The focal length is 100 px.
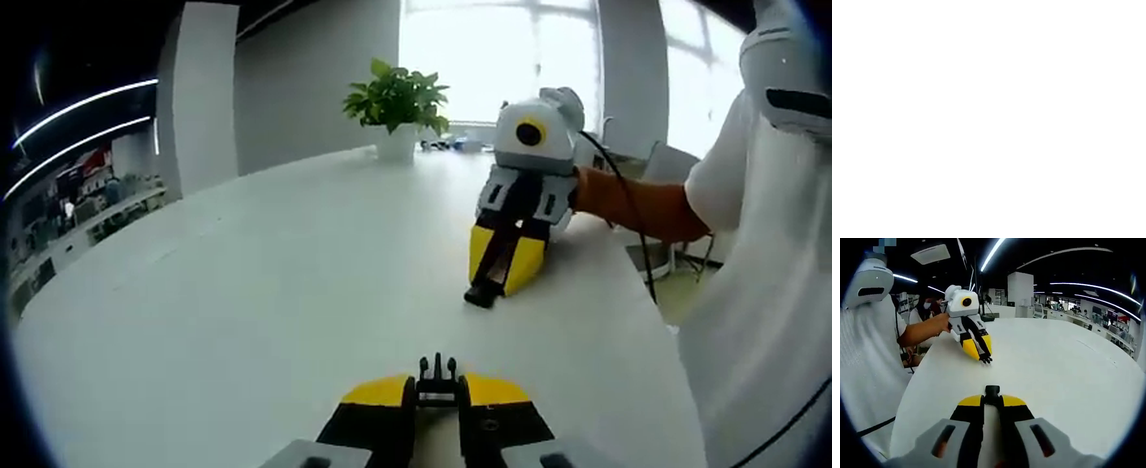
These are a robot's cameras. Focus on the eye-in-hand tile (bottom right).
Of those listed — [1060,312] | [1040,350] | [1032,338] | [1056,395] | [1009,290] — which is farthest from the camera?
[1009,290]

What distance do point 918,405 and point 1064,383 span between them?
24.1 centimetres

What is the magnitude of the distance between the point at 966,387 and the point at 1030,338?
0.267 m

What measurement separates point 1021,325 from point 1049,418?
1.531ft

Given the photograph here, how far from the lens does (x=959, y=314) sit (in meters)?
0.227

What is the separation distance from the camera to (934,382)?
0.496ft

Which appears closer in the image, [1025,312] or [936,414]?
[936,414]

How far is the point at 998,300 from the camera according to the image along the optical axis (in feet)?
17.760

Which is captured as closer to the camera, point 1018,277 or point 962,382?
point 962,382

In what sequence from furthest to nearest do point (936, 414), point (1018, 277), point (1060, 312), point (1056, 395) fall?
point (1018, 277)
point (1060, 312)
point (1056, 395)
point (936, 414)

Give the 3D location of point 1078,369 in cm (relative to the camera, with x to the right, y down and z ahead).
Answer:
(19.3, 4.1, 16.2)

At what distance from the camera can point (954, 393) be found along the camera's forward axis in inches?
5.24

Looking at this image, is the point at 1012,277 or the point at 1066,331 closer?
the point at 1066,331

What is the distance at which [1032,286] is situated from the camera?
3862 millimetres

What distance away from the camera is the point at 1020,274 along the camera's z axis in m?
3.580

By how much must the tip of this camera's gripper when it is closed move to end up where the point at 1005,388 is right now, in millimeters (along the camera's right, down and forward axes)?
(7, 0, 17)

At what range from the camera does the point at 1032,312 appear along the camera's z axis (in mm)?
3301

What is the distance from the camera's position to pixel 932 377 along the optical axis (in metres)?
0.163

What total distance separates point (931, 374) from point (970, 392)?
3.82 inches

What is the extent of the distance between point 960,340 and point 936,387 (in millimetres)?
108

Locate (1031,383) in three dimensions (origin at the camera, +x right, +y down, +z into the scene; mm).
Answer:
(64, 52, 150)

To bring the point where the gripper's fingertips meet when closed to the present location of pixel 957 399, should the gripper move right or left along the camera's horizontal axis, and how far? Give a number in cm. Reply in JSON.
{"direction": "left", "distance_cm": 6.1}

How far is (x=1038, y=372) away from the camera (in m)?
0.172

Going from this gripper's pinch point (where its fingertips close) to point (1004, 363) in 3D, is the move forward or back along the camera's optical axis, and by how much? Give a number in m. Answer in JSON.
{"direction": "forward", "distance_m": 0.076}

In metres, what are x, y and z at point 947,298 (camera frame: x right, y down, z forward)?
(-0.114, -0.134, 0.206)

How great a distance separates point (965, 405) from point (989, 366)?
0.115m

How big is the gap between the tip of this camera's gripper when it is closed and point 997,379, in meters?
0.036
